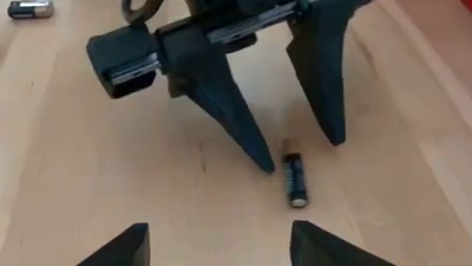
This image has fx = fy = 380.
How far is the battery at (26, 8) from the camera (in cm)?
37.2
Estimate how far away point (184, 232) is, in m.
0.202
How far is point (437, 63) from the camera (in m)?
0.257
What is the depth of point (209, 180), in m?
0.220
